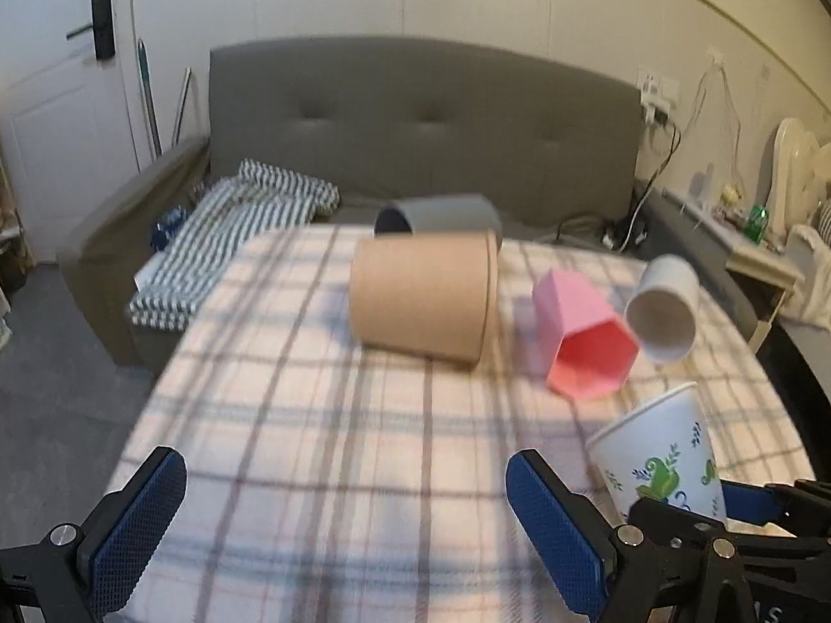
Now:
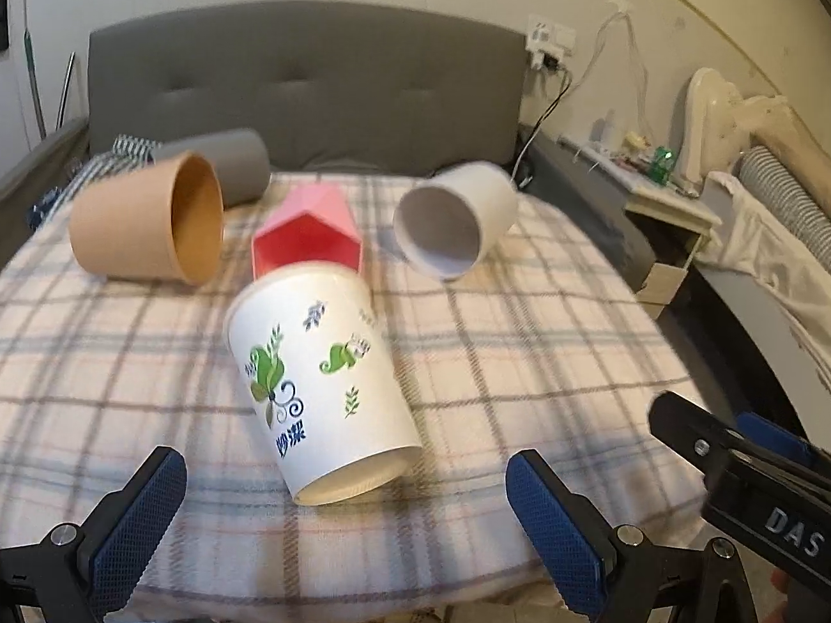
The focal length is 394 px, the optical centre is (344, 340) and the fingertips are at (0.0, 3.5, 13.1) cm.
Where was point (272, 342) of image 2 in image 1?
[670, 457]
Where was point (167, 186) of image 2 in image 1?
[483, 270]
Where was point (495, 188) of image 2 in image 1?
[695, 287]
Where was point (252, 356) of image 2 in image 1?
[648, 465]
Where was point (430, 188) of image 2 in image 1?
[661, 290]
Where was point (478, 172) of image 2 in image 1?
[678, 269]
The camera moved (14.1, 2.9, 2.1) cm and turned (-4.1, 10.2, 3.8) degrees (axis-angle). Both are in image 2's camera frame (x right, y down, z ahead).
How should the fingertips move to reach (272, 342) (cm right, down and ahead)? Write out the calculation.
Same point in image 1: (670, 457)
Lens distortion: too large to triangulate
Depth ≈ 14.4 cm
Right of the camera = (x - centre x) × depth / focal length = (272 - 344) × 14.4 / 394 = -2.6 cm
Down from the camera = (y - centre y) × depth / focal length = (342 - 340) × 14.4 / 394 = 0.1 cm
From the fingertips = (right, down, depth) - fingertips = (-2.6, 0.1, 14.4) - (0.0, 3.5, 13.1) = (-2.6, -3.4, 1.3) cm
Would closing now pinch that exact spot? no
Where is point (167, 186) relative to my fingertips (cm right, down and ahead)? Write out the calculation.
Same point in image 1: (483, 270)
Lens distortion: too large to triangulate
Depth ≈ 19.6 cm
Right of the camera ≈ -10.1 cm
Down from the camera ≈ -8.8 cm
From the fingertips = (right, down, depth) - fingertips = (-10.1, -8.8, 19.6) - (0.0, 3.5, 13.1) = (-10.1, -12.3, 6.5) cm
Would closing now pinch that exact spot? no
